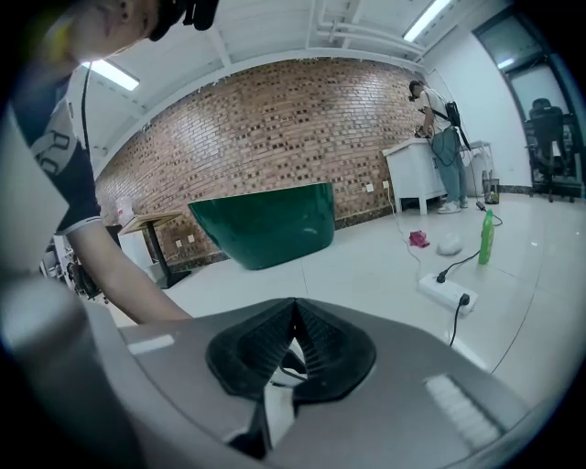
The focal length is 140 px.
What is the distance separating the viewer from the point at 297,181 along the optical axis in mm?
1486

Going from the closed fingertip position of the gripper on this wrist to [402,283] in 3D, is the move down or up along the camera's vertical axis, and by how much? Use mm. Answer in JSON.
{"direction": "down", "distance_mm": 175}

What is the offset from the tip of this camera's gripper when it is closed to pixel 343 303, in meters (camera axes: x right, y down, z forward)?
(0.194, 0.241, 0.386)

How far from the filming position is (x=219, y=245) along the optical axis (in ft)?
3.265

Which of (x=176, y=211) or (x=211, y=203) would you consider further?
(x=176, y=211)

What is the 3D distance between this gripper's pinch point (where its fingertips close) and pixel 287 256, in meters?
0.963

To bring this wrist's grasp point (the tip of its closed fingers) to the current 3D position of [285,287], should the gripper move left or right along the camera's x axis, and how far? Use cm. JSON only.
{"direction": "left", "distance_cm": 5.4}

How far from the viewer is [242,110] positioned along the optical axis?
129.8 cm

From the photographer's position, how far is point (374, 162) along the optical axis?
1.472m

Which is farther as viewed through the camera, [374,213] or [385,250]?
[374,213]

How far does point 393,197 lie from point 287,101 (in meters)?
1.765

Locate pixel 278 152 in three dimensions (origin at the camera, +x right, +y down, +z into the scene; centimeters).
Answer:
(-19.5, -84.8, 141.8)

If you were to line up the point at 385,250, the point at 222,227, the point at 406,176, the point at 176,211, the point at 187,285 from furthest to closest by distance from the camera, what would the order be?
1. the point at 176,211
2. the point at 406,176
3. the point at 187,285
4. the point at 222,227
5. the point at 385,250

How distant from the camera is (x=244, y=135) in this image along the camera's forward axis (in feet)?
4.462

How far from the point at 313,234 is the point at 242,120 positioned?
1.553 metres

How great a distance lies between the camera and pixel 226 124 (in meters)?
1.319

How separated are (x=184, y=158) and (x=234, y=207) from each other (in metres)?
1.353

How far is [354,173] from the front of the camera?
1.491m

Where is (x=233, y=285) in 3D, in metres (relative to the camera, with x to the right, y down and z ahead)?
(-0.447, 0.398, 0.890)

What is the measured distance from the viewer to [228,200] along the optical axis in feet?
2.765

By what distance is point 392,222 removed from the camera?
1.283m

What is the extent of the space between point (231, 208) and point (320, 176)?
1.038 metres

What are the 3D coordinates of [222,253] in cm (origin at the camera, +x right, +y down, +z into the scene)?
(-90.8, 29.7, 156.4)

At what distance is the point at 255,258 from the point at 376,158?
1.764 meters

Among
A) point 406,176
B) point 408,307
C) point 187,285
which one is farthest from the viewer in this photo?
point 406,176

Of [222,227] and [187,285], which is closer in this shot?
[222,227]

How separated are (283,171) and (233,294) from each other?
4.162 ft
